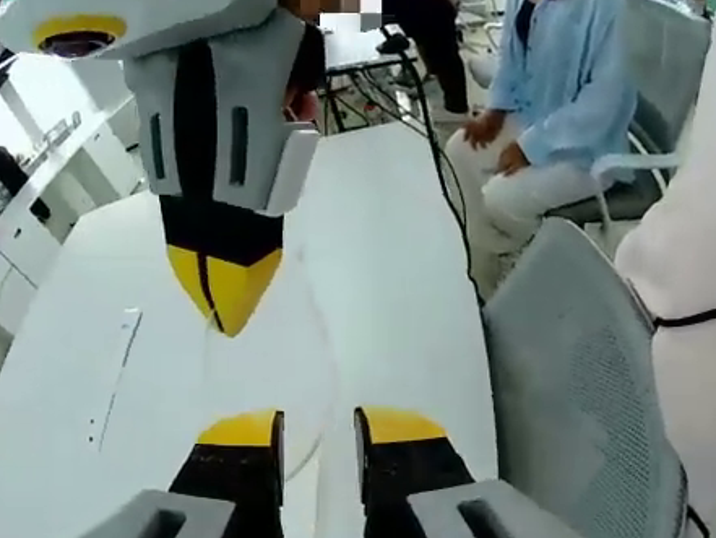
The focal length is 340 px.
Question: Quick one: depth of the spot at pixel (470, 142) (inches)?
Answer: 38 inches

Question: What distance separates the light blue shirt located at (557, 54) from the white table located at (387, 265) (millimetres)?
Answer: 726 millimetres

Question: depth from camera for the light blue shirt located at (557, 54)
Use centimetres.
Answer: 64 centimetres

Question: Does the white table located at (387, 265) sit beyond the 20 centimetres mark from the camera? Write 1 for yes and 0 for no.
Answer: 1

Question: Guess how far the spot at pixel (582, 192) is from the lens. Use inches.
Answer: 28 inches

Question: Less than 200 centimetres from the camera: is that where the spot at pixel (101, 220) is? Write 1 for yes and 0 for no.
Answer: 1

